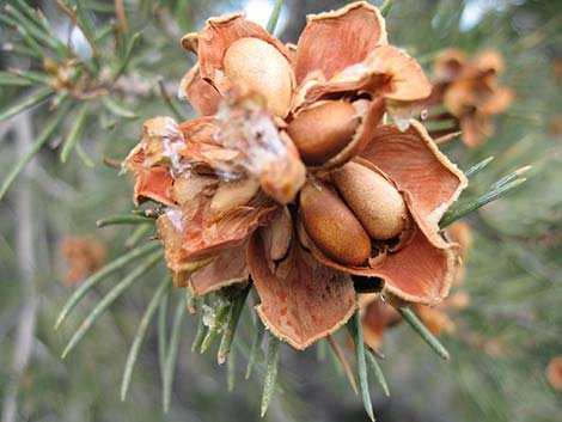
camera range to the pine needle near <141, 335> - 0.15 m
